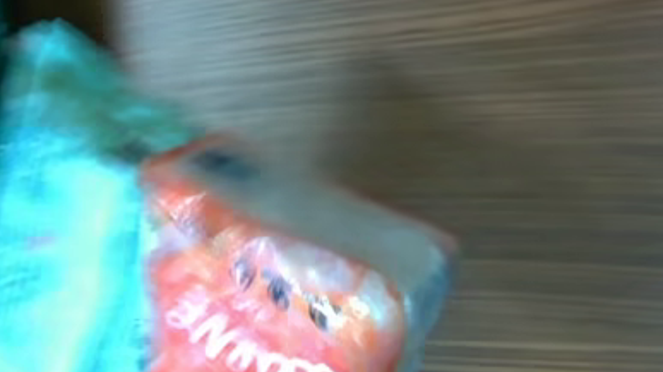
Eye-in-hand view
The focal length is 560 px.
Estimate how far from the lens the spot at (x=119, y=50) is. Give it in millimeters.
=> The estimated depth of the spot at (x=119, y=50) from the camera is 258 mm.
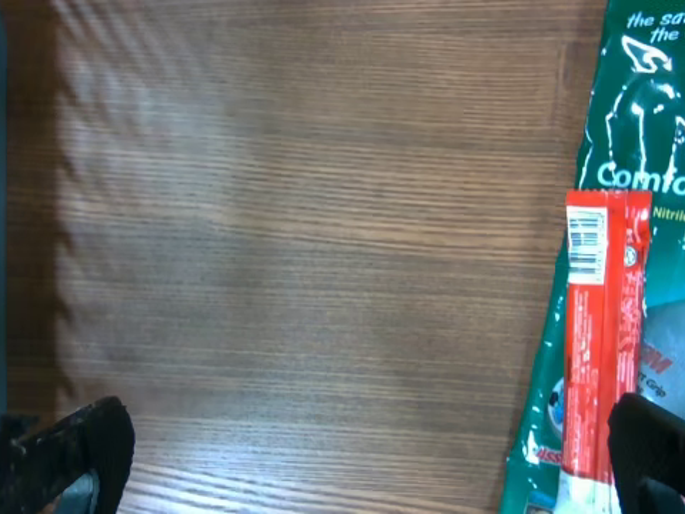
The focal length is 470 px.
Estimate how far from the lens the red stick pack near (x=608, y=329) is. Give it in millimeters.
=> The estimated depth of the red stick pack near (x=608, y=329) from the camera is 184 mm.
